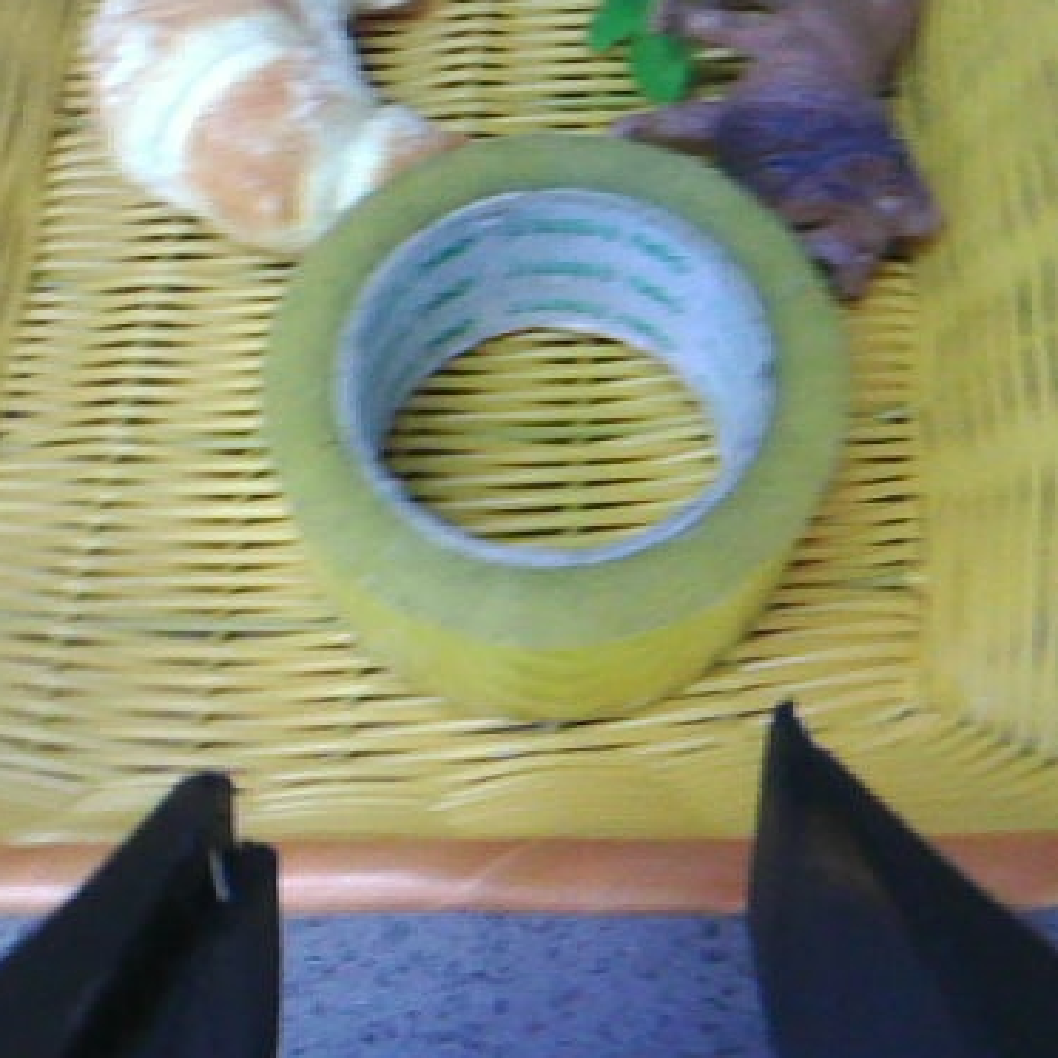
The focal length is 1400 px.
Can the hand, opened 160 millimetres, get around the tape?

yes

